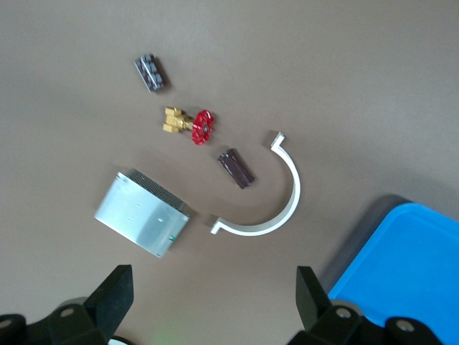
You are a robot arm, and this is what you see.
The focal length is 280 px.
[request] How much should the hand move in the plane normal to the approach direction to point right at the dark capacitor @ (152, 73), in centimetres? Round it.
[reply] 10 cm to the left and 19 cm up
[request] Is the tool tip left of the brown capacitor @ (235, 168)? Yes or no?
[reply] Yes
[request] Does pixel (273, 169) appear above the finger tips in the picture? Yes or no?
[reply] Yes
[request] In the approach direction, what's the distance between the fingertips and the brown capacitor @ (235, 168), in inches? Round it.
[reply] Approximately 11 in
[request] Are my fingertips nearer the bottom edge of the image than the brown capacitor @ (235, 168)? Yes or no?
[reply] Yes
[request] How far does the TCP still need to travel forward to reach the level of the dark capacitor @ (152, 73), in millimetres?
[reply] Approximately 246 mm
